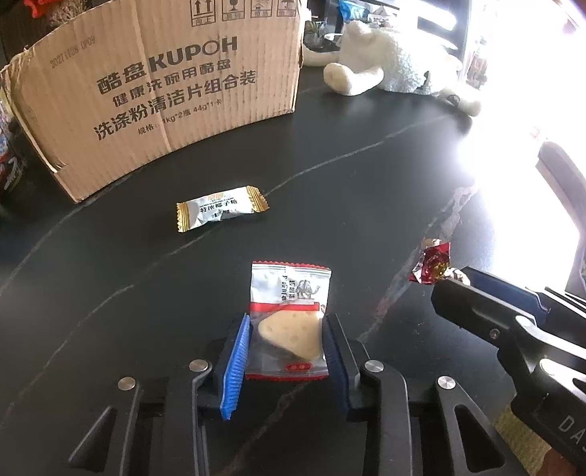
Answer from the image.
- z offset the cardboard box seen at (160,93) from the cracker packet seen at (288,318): 22 millimetres
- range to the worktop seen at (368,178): 190 millimetres
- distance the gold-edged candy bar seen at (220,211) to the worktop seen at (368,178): 119 millimetres
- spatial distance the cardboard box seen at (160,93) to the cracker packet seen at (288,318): 176 millimetres
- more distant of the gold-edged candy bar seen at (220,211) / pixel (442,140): pixel (442,140)
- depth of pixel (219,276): 137 millimetres
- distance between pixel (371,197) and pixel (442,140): 172 millimetres
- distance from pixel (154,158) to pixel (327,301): 182 millimetres
